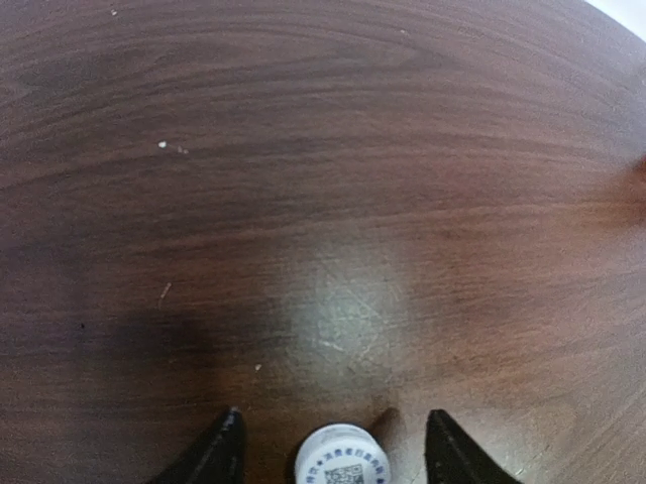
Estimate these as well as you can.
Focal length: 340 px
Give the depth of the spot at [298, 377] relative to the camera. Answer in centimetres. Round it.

I'd estimate 11 centimetres.

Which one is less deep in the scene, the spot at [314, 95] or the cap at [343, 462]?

The cap at [343, 462] is closest.

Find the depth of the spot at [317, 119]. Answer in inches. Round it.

It's 5 inches away.

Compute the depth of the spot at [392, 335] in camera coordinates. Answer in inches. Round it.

Depth: 5 inches.

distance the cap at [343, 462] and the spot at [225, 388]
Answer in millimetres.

That's roughly 44 millimetres.

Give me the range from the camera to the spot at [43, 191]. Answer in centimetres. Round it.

Estimated at 10 centimetres.

